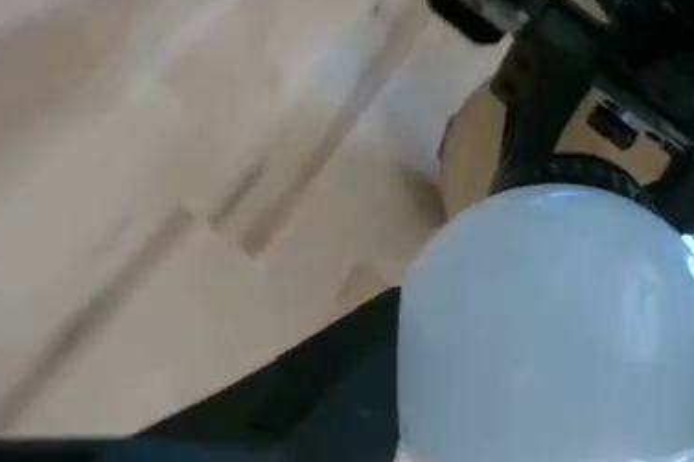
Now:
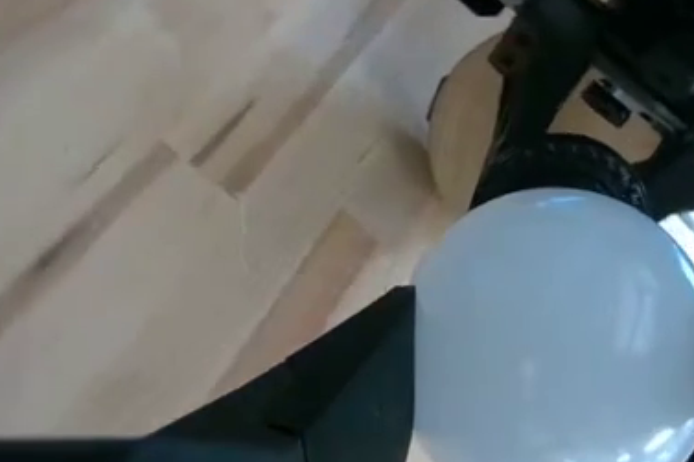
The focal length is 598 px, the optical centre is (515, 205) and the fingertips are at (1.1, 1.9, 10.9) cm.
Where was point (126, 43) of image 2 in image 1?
[139, 111]
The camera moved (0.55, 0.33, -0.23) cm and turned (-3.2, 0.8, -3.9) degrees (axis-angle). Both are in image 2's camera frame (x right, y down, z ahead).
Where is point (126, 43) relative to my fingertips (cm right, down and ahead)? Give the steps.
Match in image 1: (139, 111)
Lens distortion: small
Corrected for the turn = (139, 111) rotated by (3.2, -0.8, 3.9) degrees = (131, 49)
Disparity in y = 49 - 43 = 6 px, too small to triangulate
Depth ≈ 25.6 cm
Right of the camera ≈ -16.9 cm
Down from the camera ≈ -7.0 cm
From the fingertips = (right, down, depth) - fingertips = (-16.9, -7.0, 25.6) - (1.1, 1.9, 10.9) = (-18.0, -8.9, 14.7) cm
Would closing now pinch that exact spot? no
